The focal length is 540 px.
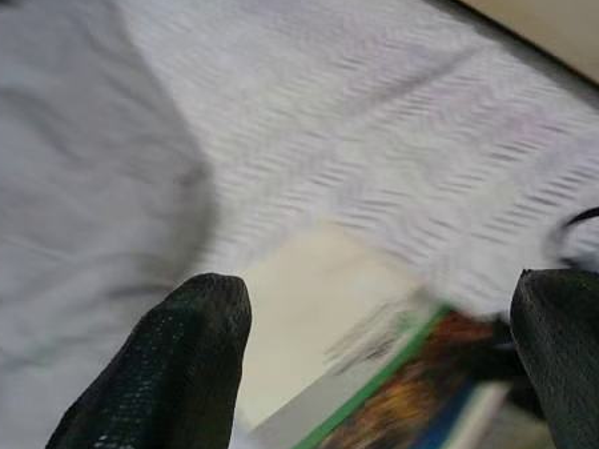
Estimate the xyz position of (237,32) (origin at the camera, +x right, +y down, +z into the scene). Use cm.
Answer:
(-9.1, -28.7, 82.8)

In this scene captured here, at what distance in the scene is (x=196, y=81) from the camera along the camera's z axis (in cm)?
76.9

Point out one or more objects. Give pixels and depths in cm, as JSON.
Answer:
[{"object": "book", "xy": [372, 395], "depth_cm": 45.5}]

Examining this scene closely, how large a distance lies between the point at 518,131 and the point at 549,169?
2.64 inches

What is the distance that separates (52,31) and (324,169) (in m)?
0.520

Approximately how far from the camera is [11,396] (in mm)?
442

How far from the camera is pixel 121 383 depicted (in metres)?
0.066

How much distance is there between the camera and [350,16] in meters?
0.812

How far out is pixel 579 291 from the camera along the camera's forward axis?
0.264 feet

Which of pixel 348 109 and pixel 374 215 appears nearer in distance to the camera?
pixel 374 215

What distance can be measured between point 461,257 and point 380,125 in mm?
211

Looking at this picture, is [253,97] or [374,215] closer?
[374,215]

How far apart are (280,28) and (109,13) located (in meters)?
0.278

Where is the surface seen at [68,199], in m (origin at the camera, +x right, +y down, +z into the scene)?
(-0.256, -0.028, 0.624)

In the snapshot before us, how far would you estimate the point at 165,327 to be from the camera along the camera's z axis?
0.249 ft

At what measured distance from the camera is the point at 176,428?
6.3cm

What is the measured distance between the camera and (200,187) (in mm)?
614

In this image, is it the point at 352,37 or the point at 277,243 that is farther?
the point at 352,37
